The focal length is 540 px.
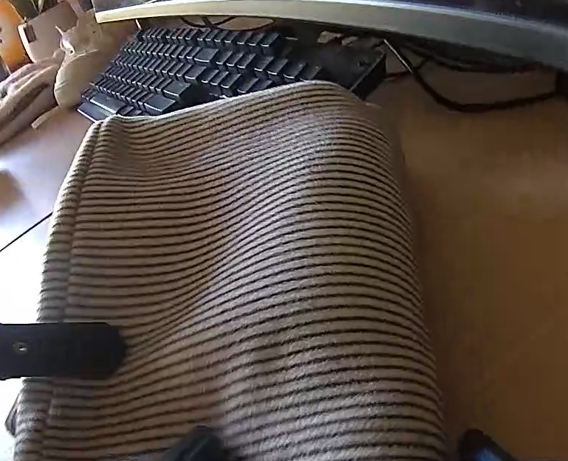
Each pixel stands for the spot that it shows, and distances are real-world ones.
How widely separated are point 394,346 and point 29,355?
0.116 m

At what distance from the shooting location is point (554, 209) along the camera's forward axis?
0.248 meters

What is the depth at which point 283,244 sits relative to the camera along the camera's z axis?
180 mm

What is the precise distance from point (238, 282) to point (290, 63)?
22.5 centimetres

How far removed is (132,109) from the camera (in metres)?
0.490

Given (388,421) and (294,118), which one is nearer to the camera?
(388,421)

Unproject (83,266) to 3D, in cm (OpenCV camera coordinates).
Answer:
(-7.6, 1.2, 20.0)

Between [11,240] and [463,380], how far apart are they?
39.5cm

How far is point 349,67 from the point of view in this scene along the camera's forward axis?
1.108 feet

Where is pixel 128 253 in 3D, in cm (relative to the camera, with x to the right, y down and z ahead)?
(-5.8, 0.8, 20.3)

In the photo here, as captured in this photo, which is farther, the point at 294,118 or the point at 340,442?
the point at 294,118

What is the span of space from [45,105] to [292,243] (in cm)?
69.1

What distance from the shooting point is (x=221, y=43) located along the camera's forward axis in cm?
45.7

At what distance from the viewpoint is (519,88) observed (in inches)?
13.61

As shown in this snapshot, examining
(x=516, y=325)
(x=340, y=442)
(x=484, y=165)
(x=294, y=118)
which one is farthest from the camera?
(x=484, y=165)

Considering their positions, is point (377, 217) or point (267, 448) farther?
point (377, 217)

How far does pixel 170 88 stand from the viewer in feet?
1.500

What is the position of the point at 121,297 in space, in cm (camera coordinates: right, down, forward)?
(-5.9, 2.3, 19.3)

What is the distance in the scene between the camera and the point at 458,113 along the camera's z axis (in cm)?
34.8

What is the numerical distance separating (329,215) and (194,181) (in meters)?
0.067

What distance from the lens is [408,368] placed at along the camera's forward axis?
142mm

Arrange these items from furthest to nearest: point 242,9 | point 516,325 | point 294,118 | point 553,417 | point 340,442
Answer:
point 242,9 > point 294,118 > point 516,325 > point 553,417 > point 340,442

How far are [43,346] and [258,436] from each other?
0.080 meters
